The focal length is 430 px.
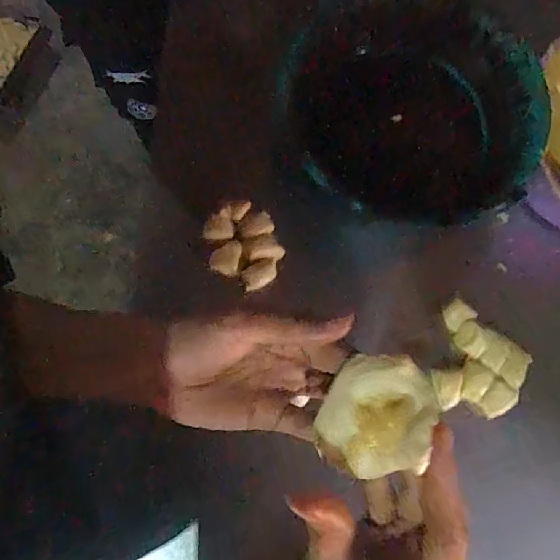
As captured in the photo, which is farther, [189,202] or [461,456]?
[461,456]

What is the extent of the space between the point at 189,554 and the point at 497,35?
634 mm

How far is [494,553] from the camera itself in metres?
0.62

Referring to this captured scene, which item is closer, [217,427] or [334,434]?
[334,434]

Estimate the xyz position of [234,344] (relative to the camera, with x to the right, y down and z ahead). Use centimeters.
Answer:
(-2.7, 3.6, 25.0)

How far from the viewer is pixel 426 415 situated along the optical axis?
0.22 m

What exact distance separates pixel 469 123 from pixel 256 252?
0.29 m

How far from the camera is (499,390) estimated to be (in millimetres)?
538

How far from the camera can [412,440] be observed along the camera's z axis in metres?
0.21

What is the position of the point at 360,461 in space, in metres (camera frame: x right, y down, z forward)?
(0.039, 0.089, 0.231)

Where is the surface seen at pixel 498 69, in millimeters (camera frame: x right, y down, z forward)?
(226, -220, 433)

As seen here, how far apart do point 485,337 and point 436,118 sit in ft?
0.89

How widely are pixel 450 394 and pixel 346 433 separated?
1.133 ft

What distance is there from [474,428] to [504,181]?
1.339ft

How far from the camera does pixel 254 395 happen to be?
0.936 feet

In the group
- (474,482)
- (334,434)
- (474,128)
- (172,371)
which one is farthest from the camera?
(474,482)

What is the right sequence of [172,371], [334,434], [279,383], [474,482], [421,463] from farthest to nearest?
1. [474,482]
2. [279,383]
3. [172,371]
4. [334,434]
5. [421,463]

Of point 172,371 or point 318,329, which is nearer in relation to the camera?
point 318,329

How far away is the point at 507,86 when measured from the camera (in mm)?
447

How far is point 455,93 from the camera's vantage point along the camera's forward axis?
0.46m

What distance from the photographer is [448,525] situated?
0.688 feet

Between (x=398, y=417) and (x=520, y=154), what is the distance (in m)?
0.42

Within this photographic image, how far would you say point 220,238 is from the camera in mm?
553
